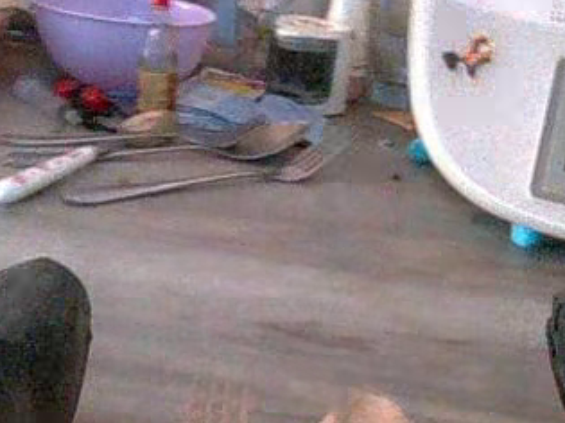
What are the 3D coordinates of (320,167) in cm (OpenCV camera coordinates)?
(2.4, -2.8, 47.2)

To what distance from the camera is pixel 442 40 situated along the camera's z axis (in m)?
0.427

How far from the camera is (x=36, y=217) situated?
1.132 feet

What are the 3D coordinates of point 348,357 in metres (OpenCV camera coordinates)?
(0.025, 0.055, 0.273)

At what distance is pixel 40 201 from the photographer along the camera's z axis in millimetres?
364

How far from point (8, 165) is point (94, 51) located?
0.509 ft

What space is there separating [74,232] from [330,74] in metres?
0.310

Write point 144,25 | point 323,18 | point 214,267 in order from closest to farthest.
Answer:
1. point 214,267
2. point 144,25
3. point 323,18

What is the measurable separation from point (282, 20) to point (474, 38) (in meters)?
0.217

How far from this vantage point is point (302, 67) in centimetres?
57.9

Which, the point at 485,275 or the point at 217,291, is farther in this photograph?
the point at 485,275

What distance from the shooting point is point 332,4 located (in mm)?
615

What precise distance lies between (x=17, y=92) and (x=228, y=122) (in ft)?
0.514

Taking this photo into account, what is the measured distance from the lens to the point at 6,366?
0.071 meters

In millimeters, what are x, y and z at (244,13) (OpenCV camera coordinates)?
(-33, -171, 642)

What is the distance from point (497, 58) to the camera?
42.0cm

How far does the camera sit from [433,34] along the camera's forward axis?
428mm

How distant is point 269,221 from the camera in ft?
1.267

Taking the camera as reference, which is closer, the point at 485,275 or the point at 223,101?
the point at 485,275

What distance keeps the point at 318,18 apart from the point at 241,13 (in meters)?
0.075

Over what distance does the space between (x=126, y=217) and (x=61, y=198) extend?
0.126 feet

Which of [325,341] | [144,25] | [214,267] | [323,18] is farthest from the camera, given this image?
[323,18]
